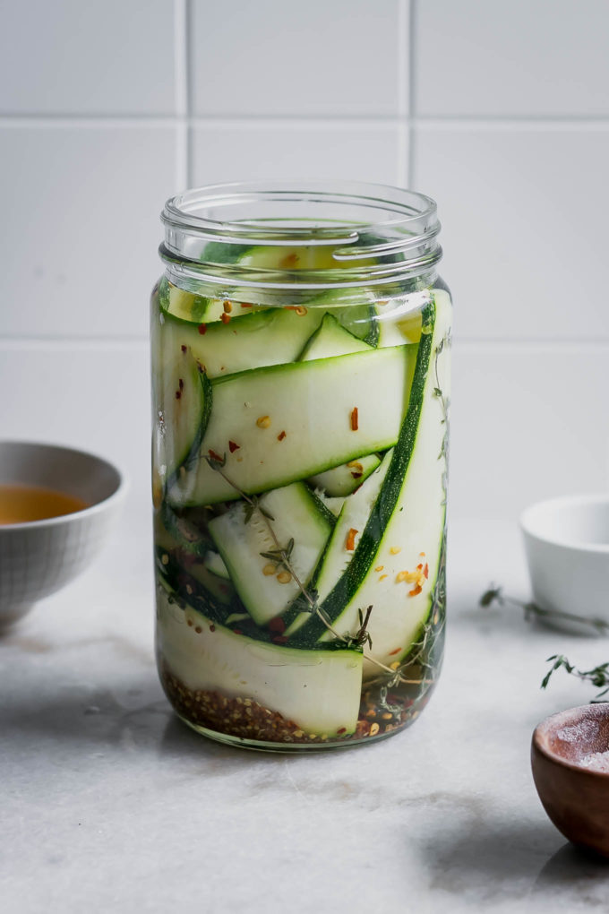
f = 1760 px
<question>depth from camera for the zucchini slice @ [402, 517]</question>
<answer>0.539 m.</answer>
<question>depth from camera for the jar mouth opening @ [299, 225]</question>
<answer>0.589 m.</answer>
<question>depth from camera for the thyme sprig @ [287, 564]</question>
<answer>0.528 m.</answer>
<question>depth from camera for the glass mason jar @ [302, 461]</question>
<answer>0.520 m.</answer>
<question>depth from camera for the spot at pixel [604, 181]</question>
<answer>0.740 m.</answer>
